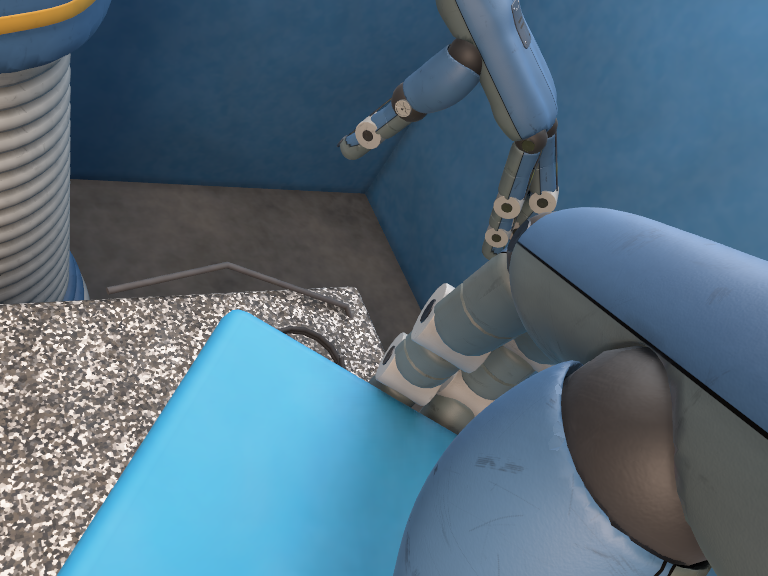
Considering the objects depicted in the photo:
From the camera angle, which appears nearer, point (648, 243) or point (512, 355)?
point (648, 243)

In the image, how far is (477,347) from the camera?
9.56 inches

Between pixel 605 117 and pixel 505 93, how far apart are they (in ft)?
4.01

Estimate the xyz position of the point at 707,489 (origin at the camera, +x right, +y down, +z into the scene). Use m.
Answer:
(0.045, 0.028, 0.092)

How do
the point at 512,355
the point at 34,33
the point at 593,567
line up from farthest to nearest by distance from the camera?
the point at 34,33, the point at 512,355, the point at 593,567

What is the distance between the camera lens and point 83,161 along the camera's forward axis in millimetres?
1890

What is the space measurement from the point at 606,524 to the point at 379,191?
7.878 ft

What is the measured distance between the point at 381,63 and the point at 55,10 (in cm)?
129.9

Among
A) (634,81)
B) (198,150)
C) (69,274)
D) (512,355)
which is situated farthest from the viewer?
(198,150)

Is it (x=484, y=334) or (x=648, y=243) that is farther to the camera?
(x=484, y=334)

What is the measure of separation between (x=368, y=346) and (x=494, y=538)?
91.4cm

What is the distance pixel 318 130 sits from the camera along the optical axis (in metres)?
2.15

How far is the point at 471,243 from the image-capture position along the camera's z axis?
82.19 inches

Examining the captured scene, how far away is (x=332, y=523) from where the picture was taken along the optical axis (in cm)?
24.3

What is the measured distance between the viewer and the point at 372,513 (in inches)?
9.98

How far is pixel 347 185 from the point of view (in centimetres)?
246.3

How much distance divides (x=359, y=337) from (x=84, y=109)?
1182 millimetres

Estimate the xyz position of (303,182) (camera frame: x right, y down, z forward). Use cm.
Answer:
(-28.8, -37.8, 234.9)

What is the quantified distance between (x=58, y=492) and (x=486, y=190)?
1.57 meters

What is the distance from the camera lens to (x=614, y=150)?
1.66 meters

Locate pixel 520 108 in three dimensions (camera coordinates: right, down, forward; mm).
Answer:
(120, -158, 578)

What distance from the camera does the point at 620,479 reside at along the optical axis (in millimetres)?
105

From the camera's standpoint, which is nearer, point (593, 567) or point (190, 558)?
point (593, 567)
